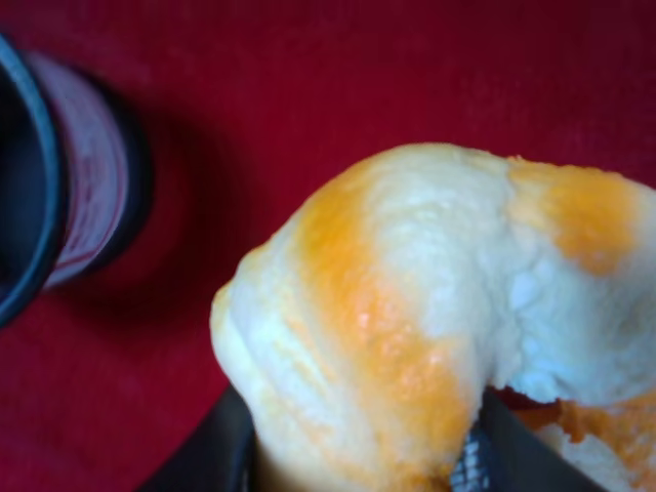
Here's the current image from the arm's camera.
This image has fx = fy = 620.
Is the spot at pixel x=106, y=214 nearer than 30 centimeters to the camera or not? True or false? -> True.
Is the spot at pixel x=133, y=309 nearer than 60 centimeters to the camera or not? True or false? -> True.
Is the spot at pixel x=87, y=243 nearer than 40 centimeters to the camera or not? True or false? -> True.
